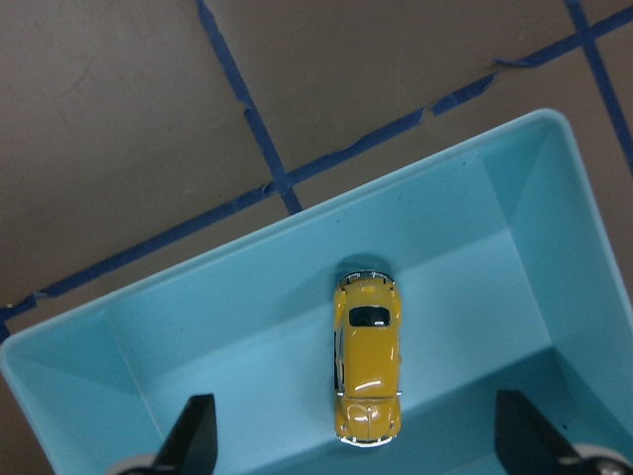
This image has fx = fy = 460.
What's the as-the-crow-flies distance from the spot at <373, 423> to the spot at <565, 424>? Give it in centimeters. Just the number.
15.8
Give me the range from the camera to the spot at <583, 413>. Give it in centimeters. Just the number.
33.8
So how far away from us is the spot at <565, 424> in this picture? Give it in centimeters. Just the number.
34.8
